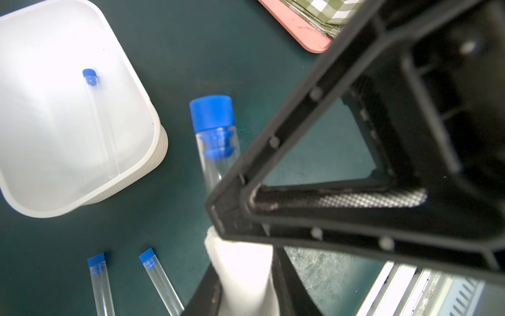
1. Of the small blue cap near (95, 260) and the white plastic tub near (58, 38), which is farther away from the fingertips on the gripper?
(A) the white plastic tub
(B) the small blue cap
A
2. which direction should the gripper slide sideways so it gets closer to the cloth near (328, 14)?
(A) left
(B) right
B
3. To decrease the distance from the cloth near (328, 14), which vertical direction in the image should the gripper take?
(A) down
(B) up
B
